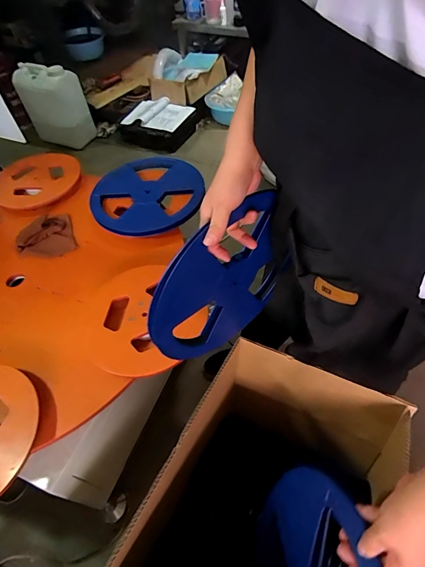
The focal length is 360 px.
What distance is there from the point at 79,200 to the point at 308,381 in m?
0.82

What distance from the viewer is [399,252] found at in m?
0.25

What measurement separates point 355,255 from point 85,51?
2.27 meters

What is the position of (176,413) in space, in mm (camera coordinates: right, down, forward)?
(-111, 398, 1137)

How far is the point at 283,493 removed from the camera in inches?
22.18

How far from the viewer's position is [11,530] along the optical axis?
967 mm

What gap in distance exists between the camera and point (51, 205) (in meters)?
1.02

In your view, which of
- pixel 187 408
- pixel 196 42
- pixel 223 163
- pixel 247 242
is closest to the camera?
pixel 223 163

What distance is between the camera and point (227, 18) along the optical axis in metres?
1.76

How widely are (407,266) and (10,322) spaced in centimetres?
82.9

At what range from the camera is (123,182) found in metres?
1.01

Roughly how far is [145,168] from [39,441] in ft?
2.43

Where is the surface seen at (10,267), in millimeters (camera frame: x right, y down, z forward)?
(-499, -43, 907)

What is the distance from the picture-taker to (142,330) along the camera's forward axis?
0.76 meters

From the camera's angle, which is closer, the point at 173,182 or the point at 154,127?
the point at 173,182

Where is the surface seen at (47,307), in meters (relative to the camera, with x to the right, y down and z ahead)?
(-0.377, 0.053, 0.843)

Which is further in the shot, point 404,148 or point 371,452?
point 371,452

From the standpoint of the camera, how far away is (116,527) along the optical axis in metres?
0.98

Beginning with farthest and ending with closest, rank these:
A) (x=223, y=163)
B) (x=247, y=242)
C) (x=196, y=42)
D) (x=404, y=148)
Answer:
1. (x=196, y=42)
2. (x=247, y=242)
3. (x=223, y=163)
4. (x=404, y=148)

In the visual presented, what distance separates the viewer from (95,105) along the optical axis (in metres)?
1.83

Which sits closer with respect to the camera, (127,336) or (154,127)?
(127,336)

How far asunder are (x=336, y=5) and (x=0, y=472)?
753 mm

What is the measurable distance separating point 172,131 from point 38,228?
1.07 m
